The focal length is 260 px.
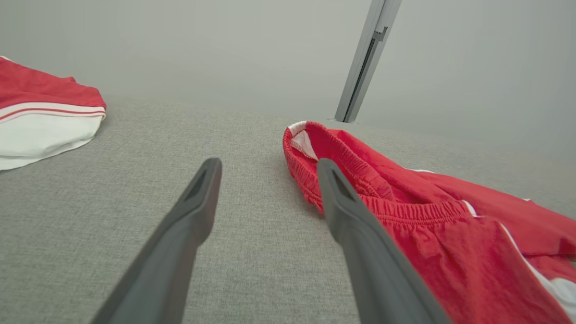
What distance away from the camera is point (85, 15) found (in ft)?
1.847

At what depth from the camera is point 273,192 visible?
0.249 metres

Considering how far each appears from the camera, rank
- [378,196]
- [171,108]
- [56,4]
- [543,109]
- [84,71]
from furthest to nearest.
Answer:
[543,109] → [84,71] → [56,4] → [171,108] → [378,196]

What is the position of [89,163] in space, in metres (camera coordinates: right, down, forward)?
(-0.195, 0.002, 0.239)

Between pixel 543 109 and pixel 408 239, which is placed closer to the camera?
pixel 408 239

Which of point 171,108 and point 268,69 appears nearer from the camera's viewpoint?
point 171,108

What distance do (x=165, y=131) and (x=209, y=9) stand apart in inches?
16.62

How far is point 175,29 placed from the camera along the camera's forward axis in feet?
1.955

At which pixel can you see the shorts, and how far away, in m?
(440, 228), 0.190 m

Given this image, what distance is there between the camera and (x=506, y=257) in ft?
0.519

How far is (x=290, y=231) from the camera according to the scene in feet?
0.712

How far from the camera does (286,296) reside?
17.6 cm

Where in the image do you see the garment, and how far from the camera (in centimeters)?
[13, 120], 23.4 centimeters

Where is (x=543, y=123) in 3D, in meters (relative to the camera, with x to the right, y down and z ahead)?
(0.807, -0.122, 0.794)

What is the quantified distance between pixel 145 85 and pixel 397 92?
2.316ft

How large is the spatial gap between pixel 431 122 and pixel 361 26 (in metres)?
0.376

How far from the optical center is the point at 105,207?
0.203 meters

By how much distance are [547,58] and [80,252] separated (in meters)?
1.054

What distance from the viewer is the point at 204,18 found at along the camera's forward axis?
58.6 centimetres
